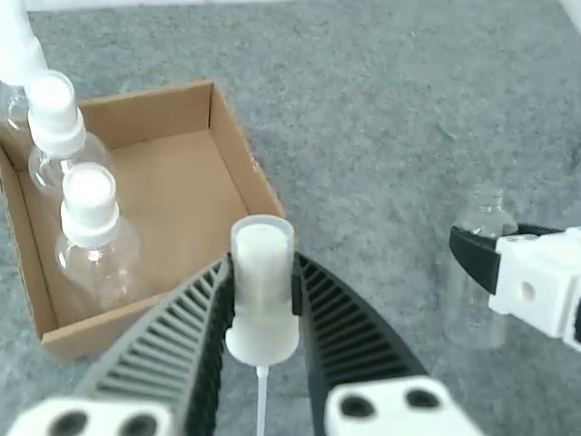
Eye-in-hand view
How far off is pixel 369,242 from pixel 93,104 in mm? Answer in JSON. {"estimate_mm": 238}
At what distance from the camera does pixel 160,337 appear in mm? Answer in JSON. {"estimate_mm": 96}
How far off is pixel 518,37 from whoever took this picture in mm? Answer in JSON. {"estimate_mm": 580}
